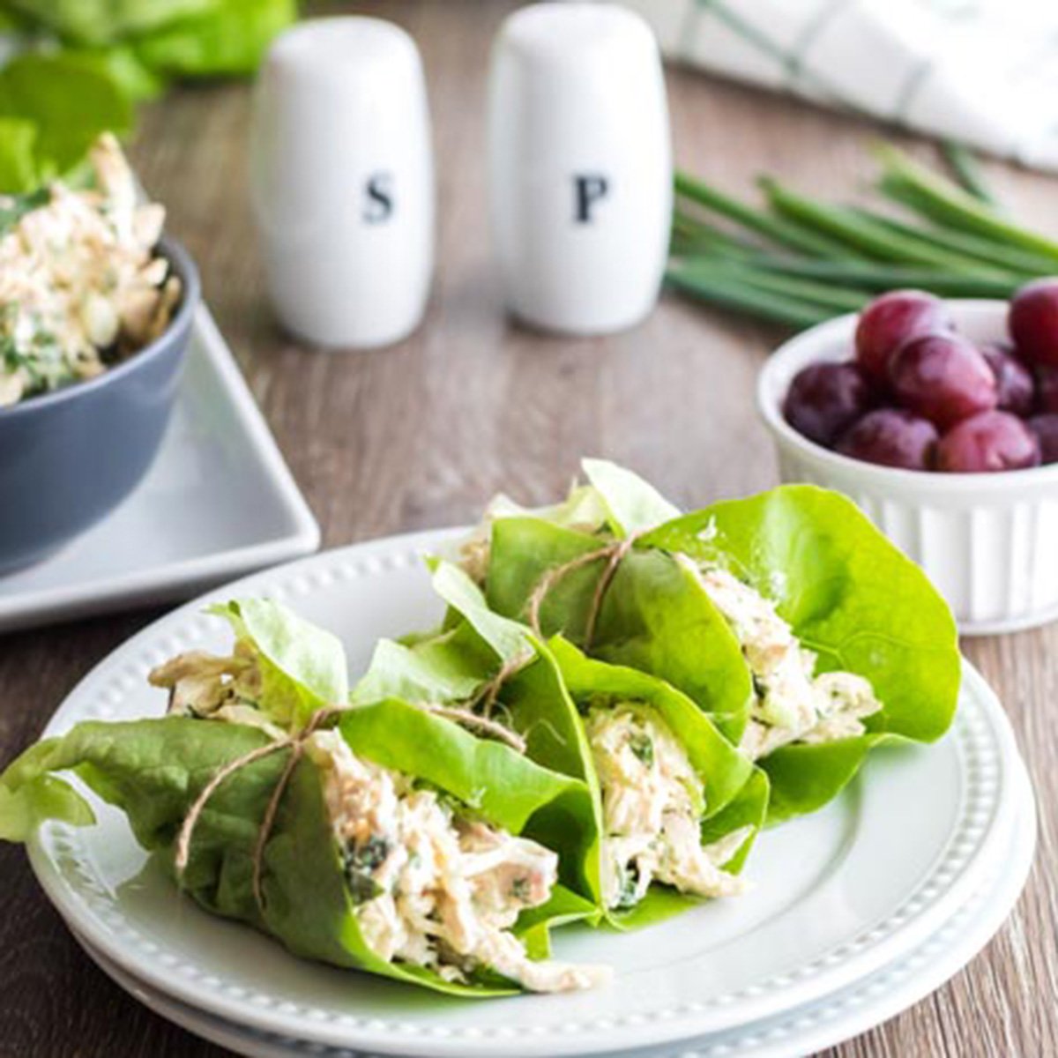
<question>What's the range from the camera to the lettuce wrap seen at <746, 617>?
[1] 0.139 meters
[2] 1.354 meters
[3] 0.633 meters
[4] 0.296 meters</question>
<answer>3</answer>
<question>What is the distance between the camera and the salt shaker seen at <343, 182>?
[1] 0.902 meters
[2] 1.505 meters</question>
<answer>1</answer>
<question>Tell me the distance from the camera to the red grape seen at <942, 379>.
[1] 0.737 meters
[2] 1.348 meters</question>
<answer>1</answer>
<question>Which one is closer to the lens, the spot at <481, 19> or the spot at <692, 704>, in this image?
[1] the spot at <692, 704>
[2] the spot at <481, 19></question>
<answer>1</answer>
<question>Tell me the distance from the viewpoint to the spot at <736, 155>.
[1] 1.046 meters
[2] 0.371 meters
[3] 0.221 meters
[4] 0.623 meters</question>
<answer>1</answer>
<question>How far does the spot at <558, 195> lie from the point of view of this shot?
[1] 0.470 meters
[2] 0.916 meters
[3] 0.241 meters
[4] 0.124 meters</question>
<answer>2</answer>
